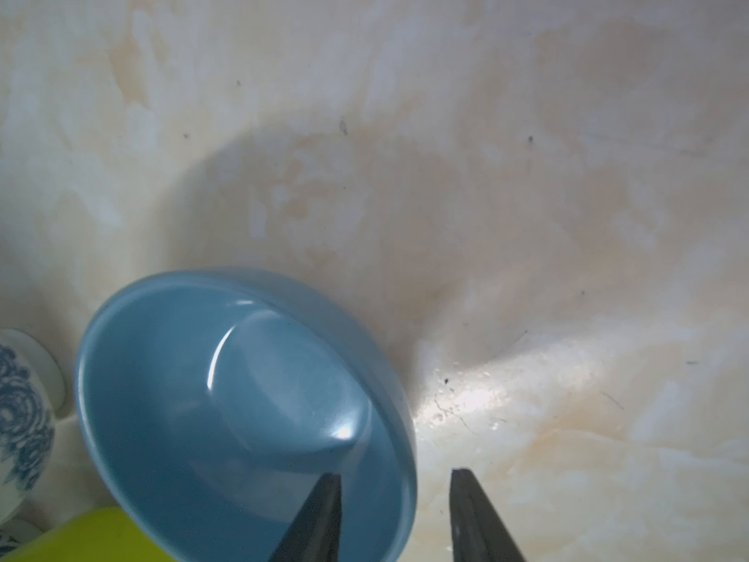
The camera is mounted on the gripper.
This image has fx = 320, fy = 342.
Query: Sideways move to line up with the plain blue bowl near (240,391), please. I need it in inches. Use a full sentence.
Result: The side-to-side move that centers the gripper on the plain blue bowl near (240,391) is 2.7 in left.
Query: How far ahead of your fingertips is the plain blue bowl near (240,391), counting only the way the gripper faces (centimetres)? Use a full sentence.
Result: Moving straight along its axis, the tool tip reaches the level of the plain blue bowl near (240,391) after 4.4 cm.
